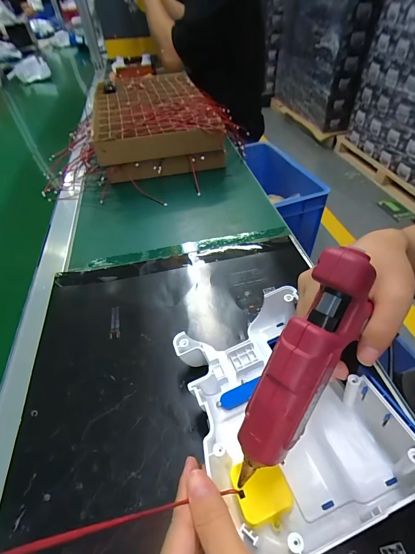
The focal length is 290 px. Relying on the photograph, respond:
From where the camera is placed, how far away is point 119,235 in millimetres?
503

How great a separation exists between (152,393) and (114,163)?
44.1 centimetres

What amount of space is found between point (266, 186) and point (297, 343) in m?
1.140

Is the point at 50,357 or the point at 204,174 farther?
the point at 204,174

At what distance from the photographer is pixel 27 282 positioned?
1.109 metres

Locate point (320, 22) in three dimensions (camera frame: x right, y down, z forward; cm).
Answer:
(79.8, -178.7, 205.2)

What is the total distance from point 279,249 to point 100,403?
0.997 ft

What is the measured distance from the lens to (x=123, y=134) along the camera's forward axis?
1.783 feet

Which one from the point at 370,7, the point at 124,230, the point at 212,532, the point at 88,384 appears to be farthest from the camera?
the point at 370,7

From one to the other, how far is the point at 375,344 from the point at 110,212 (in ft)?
1.575

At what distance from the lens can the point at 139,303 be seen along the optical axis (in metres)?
0.380

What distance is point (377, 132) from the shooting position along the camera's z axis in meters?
1.813

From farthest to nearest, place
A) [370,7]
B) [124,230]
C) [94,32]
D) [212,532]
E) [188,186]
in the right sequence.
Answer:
[370,7] > [94,32] > [188,186] > [124,230] > [212,532]

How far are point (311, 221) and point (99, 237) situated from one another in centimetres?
65.2

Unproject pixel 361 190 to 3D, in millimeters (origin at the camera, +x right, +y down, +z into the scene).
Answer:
(943, -528, 1790)

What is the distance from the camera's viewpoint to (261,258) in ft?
1.404

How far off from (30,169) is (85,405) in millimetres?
1169

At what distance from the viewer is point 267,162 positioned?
116.1 cm

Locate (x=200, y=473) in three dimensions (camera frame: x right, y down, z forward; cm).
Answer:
(-0.4, 12.9, 19.1)

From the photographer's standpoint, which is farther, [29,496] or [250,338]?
[250,338]

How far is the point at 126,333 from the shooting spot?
1.147ft

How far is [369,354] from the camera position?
0.702 ft

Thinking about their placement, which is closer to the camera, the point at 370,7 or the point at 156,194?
the point at 156,194
